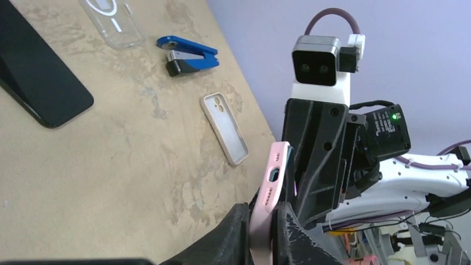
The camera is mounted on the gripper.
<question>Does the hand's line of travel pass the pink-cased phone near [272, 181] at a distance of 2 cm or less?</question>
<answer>Yep</answer>
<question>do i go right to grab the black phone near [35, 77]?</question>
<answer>Nope</answer>
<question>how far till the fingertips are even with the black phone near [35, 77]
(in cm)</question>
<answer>~18.5 cm</answer>
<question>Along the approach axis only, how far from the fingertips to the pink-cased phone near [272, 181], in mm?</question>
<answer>~12 mm</answer>
